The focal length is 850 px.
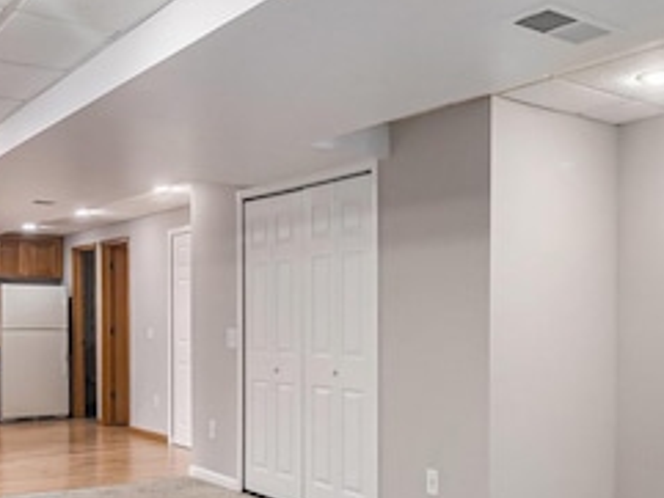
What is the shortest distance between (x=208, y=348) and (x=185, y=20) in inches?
145

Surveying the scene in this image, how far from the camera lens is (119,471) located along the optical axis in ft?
22.7

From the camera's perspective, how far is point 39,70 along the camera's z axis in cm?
423

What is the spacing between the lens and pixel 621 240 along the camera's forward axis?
4591mm

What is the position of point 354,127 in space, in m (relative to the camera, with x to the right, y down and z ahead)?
(0.12, -0.58, 4.32)

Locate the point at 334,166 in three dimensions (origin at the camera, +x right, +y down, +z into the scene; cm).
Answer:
(3, -47, 521)

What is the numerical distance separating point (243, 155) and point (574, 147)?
188 centimetres

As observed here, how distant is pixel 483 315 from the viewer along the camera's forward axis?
407cm

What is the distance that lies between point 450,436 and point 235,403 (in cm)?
238

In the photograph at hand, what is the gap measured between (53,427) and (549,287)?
705cm

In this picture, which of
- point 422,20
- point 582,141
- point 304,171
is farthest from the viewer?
point 304,171

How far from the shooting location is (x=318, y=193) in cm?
543

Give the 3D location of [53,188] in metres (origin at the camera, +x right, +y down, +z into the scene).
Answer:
(-1.99, -0.41, 6.46)

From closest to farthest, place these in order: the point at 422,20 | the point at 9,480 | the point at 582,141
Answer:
the point at 422,20, the point at 582,141, the point at 9,480

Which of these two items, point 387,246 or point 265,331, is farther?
point 265,331

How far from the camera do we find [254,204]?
612 centimetres

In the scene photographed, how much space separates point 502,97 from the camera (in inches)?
164

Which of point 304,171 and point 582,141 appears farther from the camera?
point 304,171

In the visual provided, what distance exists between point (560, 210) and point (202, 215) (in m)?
3.07

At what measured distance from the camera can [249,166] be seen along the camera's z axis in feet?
17.8

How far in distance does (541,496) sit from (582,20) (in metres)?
2.38

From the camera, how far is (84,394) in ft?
34.7
